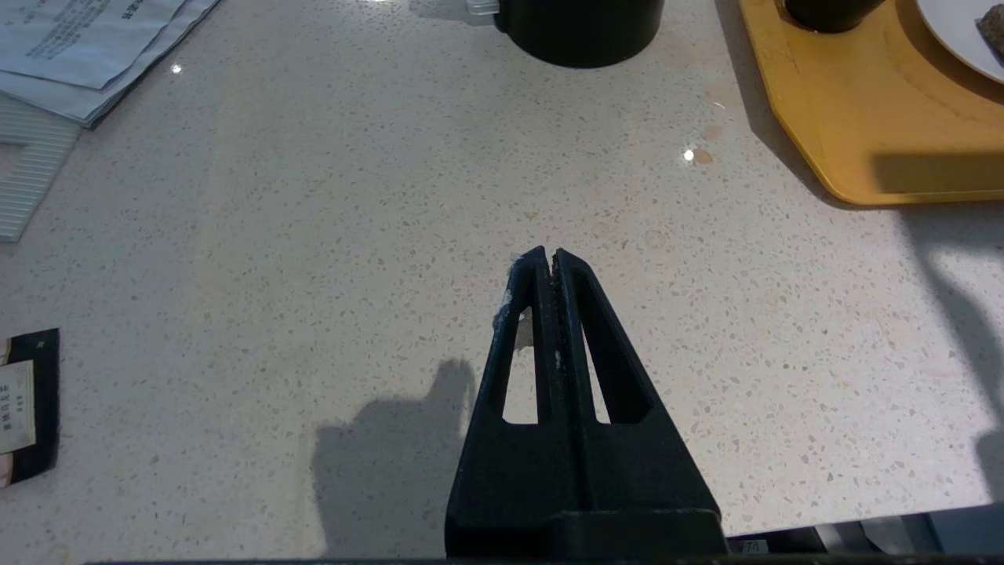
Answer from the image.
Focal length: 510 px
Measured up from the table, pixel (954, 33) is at 0.7 inches.
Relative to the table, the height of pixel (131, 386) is 0.0 inches.
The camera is 11.9 inches above the table.
